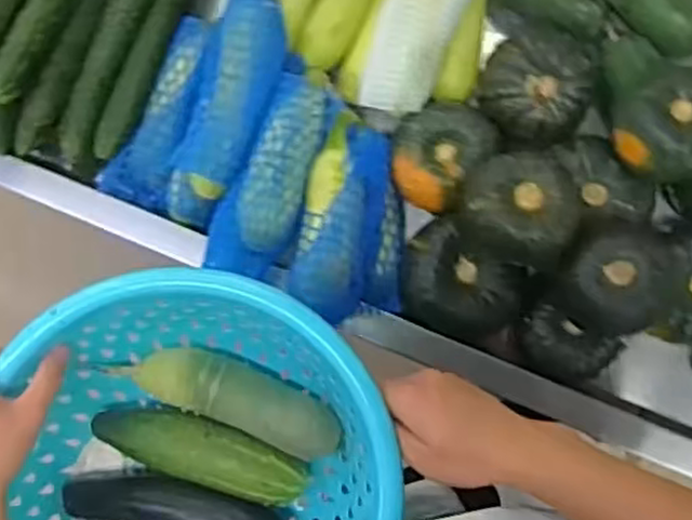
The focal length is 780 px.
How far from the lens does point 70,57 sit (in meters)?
0.792

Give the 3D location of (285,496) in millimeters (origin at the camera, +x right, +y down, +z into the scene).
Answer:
(-48, 188, 605)

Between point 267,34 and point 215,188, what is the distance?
159 mm

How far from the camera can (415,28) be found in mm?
783

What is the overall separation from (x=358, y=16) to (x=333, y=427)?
1.413 ft

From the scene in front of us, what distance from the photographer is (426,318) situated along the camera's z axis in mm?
758

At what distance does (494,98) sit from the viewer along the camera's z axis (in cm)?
78.5

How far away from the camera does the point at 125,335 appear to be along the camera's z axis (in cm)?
61.9

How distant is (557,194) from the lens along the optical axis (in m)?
0.719

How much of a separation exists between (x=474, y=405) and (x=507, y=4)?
46.6cm

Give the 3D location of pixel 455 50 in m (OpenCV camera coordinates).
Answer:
(0.108, -0.207, 0.809)

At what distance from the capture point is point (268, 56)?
786mm

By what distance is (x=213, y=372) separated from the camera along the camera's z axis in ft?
1.981

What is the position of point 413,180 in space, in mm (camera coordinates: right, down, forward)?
(65, -77, 785)

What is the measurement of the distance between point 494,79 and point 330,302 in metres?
0.270

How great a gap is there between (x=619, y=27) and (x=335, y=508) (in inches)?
21.45

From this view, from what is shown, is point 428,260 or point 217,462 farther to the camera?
point 428,260

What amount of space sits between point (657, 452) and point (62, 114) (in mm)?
690

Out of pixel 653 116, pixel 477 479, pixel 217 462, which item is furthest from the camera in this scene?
pixel 653 116

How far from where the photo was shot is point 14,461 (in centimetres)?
50.7

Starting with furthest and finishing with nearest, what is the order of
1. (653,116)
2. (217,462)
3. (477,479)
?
1. (653,116)
2. (217,462)
3. (477,479)

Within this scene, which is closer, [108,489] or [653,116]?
[108,489]

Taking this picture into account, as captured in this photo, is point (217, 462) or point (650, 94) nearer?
point (217, 462)
